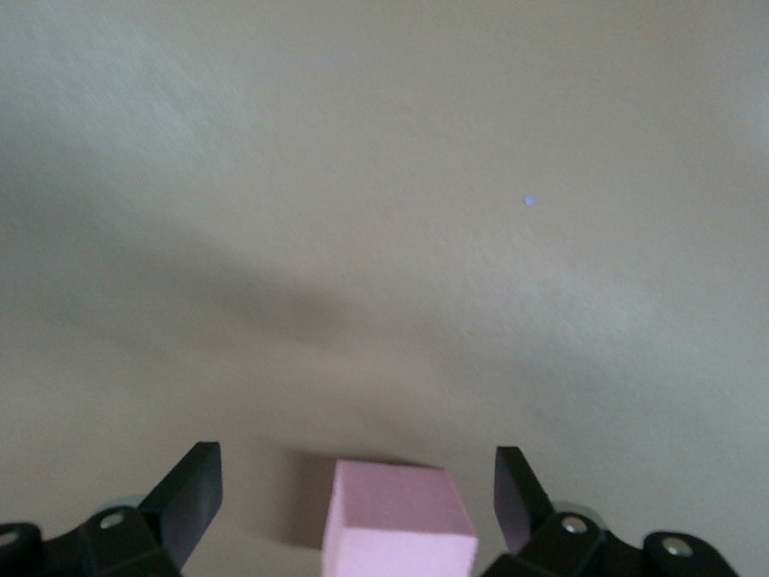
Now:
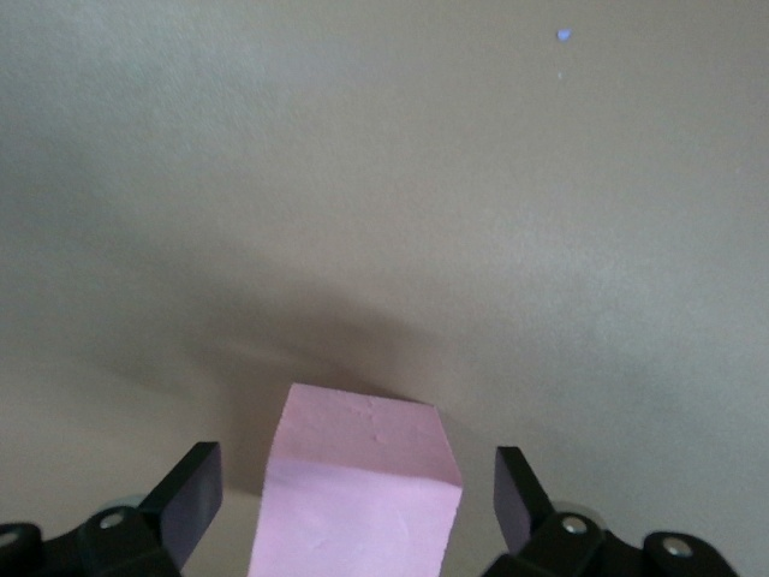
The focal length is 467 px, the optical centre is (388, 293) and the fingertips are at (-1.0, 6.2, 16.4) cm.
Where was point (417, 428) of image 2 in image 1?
[436, 491]
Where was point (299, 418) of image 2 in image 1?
[351, 492]
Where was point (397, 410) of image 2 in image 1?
[419, 477]
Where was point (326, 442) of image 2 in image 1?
[372, 510]
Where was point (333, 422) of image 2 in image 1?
[375, 492]
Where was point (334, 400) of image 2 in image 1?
[373, 473]
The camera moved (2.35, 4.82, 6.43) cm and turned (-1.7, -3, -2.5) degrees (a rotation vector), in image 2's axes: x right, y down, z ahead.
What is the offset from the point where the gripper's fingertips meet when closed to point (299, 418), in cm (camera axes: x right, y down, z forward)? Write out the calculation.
Match in image 1: (351, 492)
Lens distortion: small
Corrected for the turn = (351, 492) rotated by (1.7, 3, 2.5) degrees = (368, 474)
Shift in x = 368 - 299 = 69 px
Pixels from centre = 368 - 388 = -20 px
Depth = (focal length · move right - pixels from centre · move ahead) / shift = (467 · 2.35 - (-20) · 6.43) / 69 = (1097.45 - (-128.6)) / 69 = 1226.05 / 69 = 17.8 cm
Right of the camera = (x - centre x) · depth / focal length = (299 - 388) · 17.8 / 467 = -3.4 cm
Down from the camera = (y - centre y) · depth / focal length = (418 - 293) · 17.8 / 467 = 4.8 cm
From the fingertips = (right, down, depth) - fingertips = (-3.4, 4.8, 17.8) - (-1.0, 6.2, 16.4) = (-2.4, -1.4, 1.4) cm
Between the fingers? maybe
